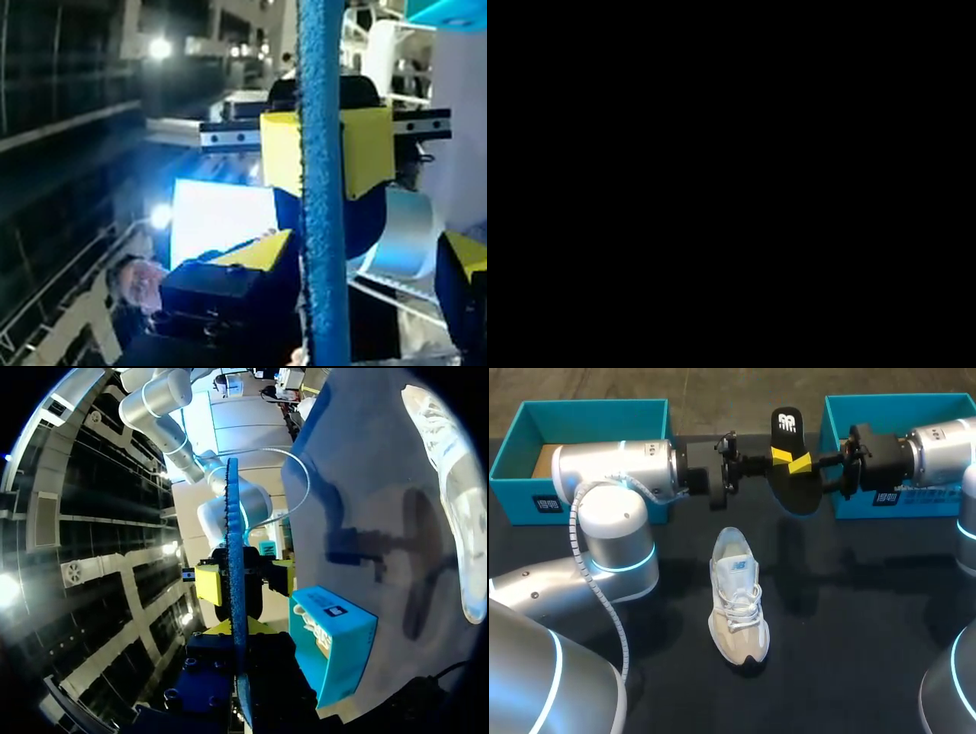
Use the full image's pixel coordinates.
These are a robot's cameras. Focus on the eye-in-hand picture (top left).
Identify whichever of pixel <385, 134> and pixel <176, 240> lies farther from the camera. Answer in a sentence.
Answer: Between pixel <385, 134> and pixel <176, 240>, the one lying at greater depth is pixel <176, 240>.
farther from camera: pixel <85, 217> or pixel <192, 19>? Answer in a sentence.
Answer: Comparing pixel <85, 217> with pixel <192, 19>, the object at greater depth is pixel <192, 19>.
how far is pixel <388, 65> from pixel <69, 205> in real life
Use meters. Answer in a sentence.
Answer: Measured in 3D, the distance from pixel <69, 205> to pixel <388, 65> is 5.53 meters.
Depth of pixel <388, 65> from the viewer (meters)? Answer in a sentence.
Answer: The estimated depth of pixel <388, 65> from the camera is 1.88 meters.
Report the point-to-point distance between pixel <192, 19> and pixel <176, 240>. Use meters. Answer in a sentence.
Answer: The segment joining pixel <192, 19> and pixel <176, 240> has a length of 6.19 meters.
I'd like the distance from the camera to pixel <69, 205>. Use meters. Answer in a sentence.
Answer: Seen from the camera, pixel <69, 205> lies at a depth of 5.77 meters.
